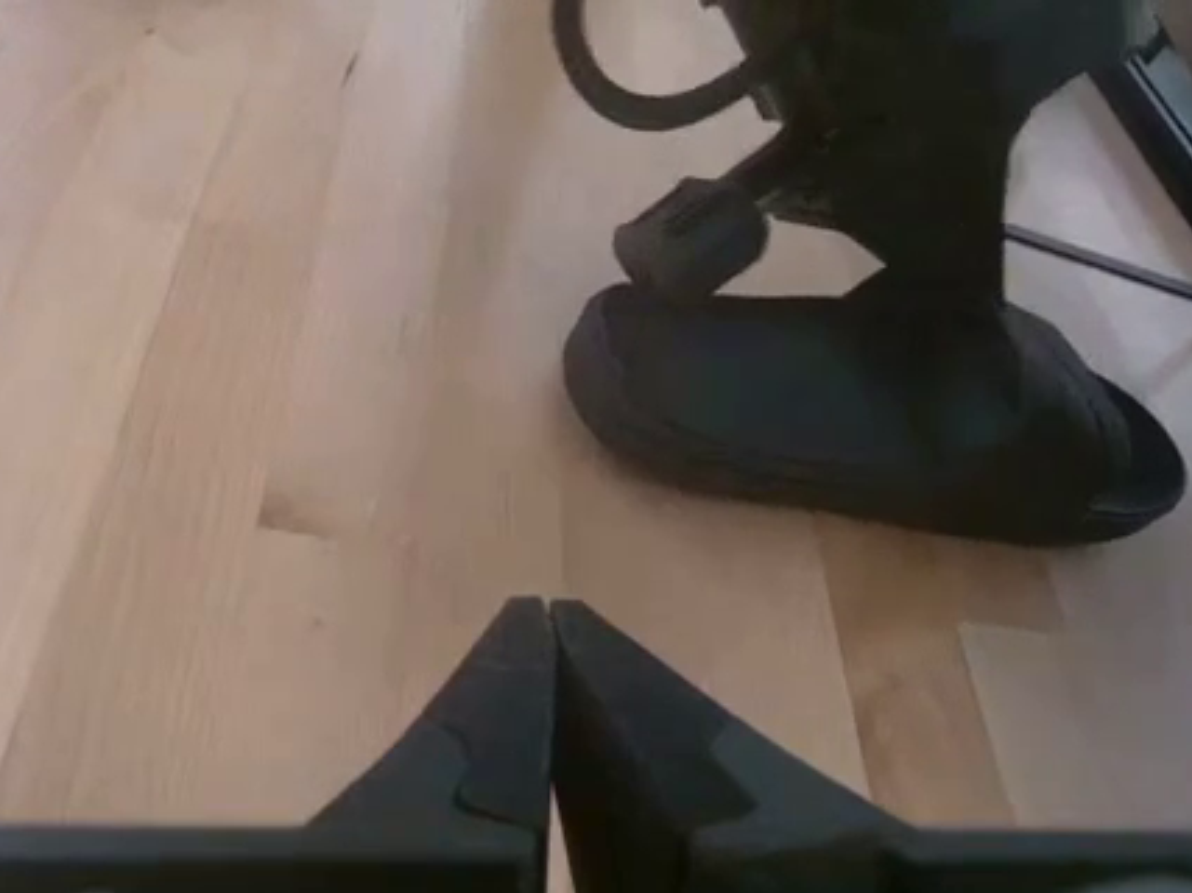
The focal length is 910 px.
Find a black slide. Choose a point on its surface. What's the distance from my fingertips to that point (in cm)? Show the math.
Where the fingertips would meet: at (557, 655), depth ≈ 10.9 cm
Black slide: at (939, 422), depth ≈ 31.2 cm
Forward = object depth - fingertip depth = 31.2 - 10.9 = 20.3 cm
Right of the fingertips ≈ 15.2 cm
Down from the fingertips ≈ -4.5 cm
Total distance = √(forward² + right² + down²) = √(20.3² + 15.2² + (-4.5)²) = 25.8 cm
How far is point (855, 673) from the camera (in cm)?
28.8
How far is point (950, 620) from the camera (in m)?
0.309
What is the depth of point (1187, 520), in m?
0.367
